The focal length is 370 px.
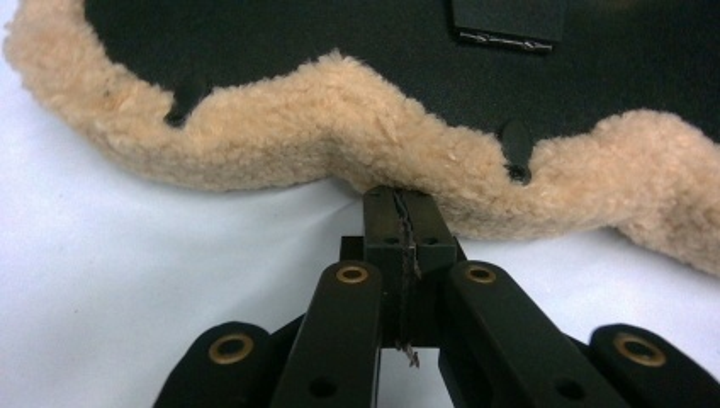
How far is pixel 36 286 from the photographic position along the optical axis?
116 millimetres

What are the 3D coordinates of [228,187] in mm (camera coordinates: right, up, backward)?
(-42, 5, -117)

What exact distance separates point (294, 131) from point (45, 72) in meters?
0.072

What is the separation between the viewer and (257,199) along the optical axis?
0.393 feet

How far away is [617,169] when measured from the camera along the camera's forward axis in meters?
0.102

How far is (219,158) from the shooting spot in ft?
0.321

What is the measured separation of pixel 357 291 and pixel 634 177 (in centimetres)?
8.8

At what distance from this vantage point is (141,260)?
12.2 cm

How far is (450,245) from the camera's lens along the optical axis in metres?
0.075

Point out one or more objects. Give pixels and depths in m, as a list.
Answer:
- flat black strap (508,22): 0.139 m

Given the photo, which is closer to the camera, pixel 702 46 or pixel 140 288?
pixel 140 288

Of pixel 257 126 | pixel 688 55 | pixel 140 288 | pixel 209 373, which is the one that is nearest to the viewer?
pixel 209 373

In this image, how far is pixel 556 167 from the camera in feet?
0.332

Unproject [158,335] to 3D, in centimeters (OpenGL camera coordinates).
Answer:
(-6.2, -4.0, -11.3)

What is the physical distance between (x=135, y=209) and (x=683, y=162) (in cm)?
17.3

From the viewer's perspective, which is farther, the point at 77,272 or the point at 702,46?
the point at 702,46

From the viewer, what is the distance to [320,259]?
114 mm

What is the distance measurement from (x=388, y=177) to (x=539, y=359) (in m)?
0.060
